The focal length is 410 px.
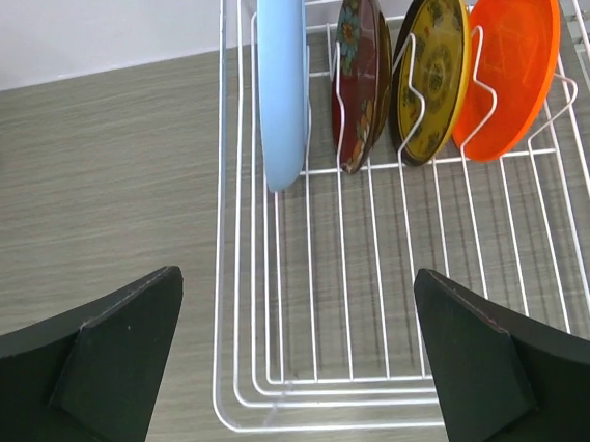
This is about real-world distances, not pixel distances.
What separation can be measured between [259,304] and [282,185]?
5.30 inches

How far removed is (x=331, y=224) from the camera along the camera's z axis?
1.321 ft

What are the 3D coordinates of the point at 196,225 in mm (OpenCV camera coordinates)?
(-102, 5, 425)

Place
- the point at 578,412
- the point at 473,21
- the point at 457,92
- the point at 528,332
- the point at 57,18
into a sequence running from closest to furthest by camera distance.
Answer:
the point at 578,412
the point at 528,332
the point at 457,92
the point at 473,21
the point at 57,18

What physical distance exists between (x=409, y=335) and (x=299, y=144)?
20.1cm

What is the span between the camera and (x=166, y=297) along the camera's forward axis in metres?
0.133

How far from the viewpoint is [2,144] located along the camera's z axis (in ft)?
1.612

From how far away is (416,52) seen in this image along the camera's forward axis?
14.75 inches

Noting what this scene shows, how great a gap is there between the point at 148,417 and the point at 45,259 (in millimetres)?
394

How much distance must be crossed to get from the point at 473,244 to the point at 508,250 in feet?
0.103

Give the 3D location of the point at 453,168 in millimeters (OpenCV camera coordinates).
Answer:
(157, -52, 397)

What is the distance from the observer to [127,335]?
4.09 inches

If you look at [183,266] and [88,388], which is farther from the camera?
[183,266]

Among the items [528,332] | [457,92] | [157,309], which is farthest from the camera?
[457,92]

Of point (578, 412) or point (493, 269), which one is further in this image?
point (493, 269)

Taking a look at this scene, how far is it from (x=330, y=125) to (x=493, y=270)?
21.6cm

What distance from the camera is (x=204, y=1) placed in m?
0.417

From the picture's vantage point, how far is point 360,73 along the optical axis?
1.094 feet

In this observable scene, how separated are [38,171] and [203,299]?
25.6 centimetres

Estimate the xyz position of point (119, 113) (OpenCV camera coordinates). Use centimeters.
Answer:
(-20.5, -12.5, 47.8)

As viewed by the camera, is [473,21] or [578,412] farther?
[473,21]

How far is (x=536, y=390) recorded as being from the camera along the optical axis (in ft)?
0.234

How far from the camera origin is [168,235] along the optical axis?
42.7 cm
